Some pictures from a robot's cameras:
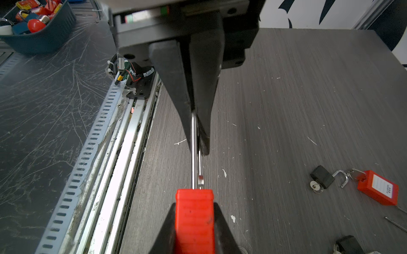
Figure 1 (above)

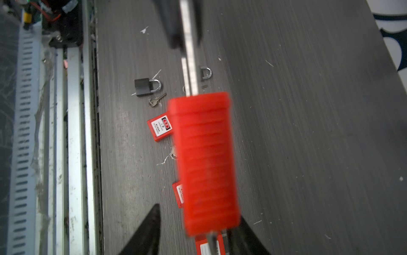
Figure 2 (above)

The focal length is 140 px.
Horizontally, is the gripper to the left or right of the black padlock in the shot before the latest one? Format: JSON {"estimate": "left"}
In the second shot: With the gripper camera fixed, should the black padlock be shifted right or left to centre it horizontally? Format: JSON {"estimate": "right"}
